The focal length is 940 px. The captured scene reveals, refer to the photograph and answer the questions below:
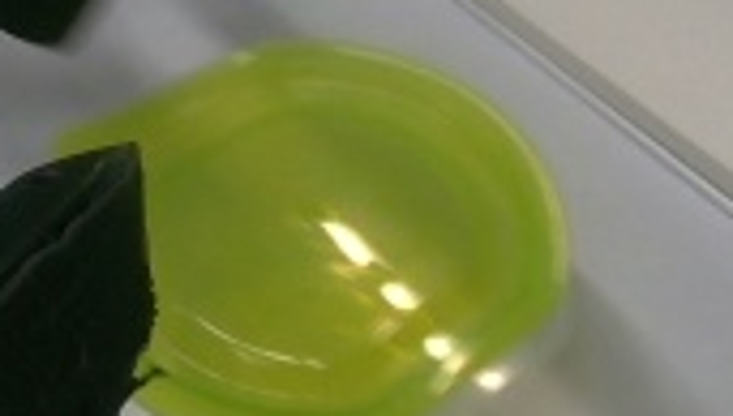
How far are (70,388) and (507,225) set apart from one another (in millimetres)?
129

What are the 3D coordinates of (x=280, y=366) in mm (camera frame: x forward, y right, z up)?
(179, -16, -30)

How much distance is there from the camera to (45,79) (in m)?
0.317

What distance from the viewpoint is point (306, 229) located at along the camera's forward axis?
0.659 feet

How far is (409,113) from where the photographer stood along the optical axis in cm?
21.4

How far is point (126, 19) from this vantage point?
337 millimetres

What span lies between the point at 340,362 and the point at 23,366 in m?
0.112

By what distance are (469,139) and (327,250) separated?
41mm

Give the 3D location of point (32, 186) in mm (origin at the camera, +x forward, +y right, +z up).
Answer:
(85, -30, 2)

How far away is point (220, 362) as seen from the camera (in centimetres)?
18.0

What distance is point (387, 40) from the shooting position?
329mm

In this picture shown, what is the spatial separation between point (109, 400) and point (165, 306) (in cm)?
10.3

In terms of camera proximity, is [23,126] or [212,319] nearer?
[212,319]

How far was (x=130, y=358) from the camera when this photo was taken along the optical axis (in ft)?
0.293

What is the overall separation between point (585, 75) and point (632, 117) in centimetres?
2.3

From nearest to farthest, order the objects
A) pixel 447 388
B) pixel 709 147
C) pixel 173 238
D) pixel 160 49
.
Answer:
pixel 447 388 < pixel 173 238 < pixel 709 147 < pixel 160 49

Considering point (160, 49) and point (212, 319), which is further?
point (160, 49)

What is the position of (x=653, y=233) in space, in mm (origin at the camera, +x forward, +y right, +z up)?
(272, 85, -7)

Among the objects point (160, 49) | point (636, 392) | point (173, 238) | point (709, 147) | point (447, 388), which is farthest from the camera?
point (160, 49)

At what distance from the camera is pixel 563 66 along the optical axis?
313 mm

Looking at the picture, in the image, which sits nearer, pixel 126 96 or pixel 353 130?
pixel 353 130

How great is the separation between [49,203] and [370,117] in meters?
0.140

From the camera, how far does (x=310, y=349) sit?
7.14 inches
